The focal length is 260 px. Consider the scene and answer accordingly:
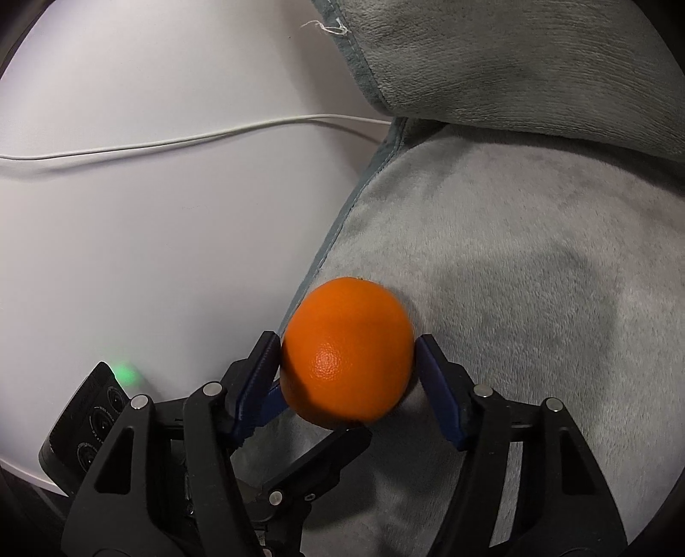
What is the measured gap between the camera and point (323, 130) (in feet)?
0.59

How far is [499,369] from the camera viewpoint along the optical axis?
0.10 m

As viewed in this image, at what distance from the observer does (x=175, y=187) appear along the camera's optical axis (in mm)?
135

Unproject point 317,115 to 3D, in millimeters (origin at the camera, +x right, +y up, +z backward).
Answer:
(-20, 114, -169)

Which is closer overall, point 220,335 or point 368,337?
point 368,337

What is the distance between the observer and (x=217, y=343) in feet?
0.64

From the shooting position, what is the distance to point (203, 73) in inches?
4.38

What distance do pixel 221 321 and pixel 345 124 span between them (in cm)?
18.5

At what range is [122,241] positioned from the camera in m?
0.12

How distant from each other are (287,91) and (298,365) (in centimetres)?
17.2

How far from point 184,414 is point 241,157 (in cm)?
15.4

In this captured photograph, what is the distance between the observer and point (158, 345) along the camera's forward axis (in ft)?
0.53

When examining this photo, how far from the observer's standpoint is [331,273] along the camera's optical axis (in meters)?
0.18

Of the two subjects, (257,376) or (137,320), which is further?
(137,320)

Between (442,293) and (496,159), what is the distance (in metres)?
0.08

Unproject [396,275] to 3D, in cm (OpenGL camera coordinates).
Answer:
(2.9, -0.2, -14.5)

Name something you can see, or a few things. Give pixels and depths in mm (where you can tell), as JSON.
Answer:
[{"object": "white cable", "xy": [171, 142]}, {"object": "orange", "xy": [349, 355], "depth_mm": 97}]
